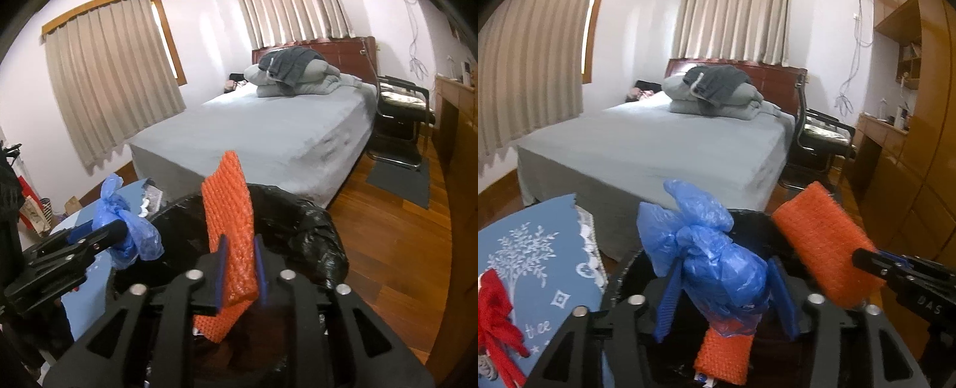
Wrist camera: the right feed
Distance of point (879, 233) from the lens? around 97.0 cm
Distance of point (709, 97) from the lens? around 124.4 cm
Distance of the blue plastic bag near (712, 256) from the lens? around 9.9 cm
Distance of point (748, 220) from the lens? around 32.7 cm
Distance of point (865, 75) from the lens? around 148.6 cm
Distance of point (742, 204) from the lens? around 54.5 cm
